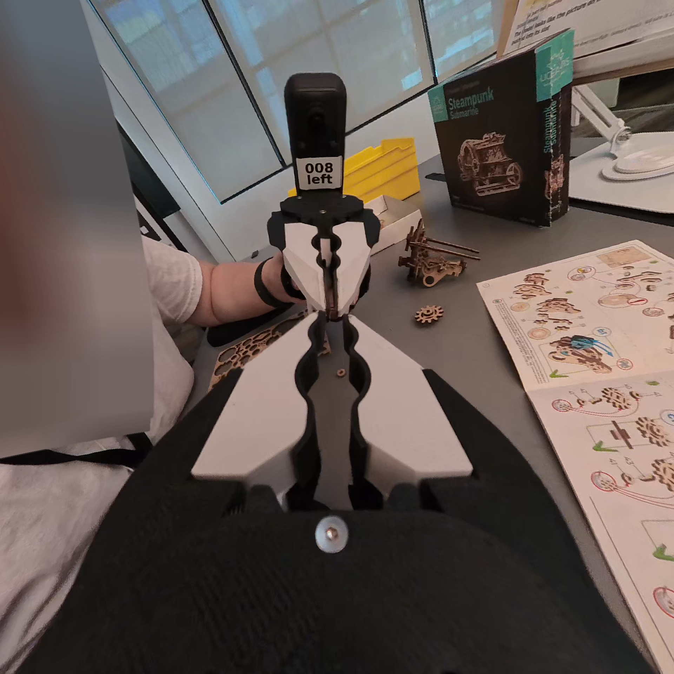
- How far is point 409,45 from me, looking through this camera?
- 2392 mm or so.
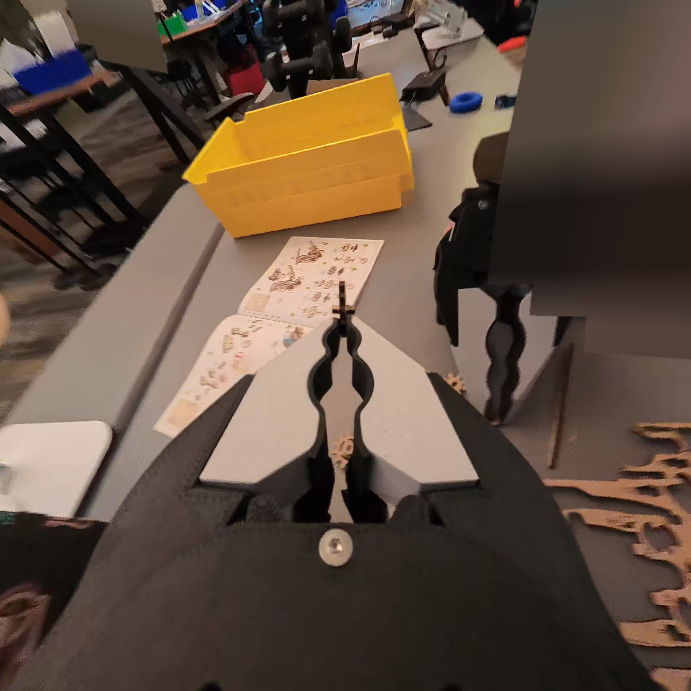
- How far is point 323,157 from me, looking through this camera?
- 350 mm or so.
